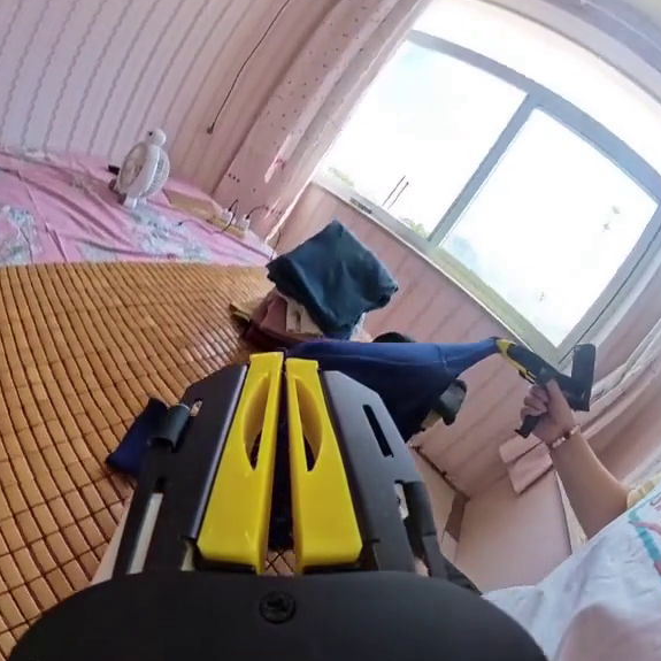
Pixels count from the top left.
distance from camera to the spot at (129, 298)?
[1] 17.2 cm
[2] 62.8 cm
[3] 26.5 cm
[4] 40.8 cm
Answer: 2
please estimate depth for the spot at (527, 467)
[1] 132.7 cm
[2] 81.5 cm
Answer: 1
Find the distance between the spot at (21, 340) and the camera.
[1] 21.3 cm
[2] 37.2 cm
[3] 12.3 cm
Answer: 2
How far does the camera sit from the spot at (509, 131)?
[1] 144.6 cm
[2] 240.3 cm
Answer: 1
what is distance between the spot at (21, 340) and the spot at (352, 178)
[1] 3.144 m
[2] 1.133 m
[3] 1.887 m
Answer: 3
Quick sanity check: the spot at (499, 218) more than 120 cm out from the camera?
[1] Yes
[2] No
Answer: 1
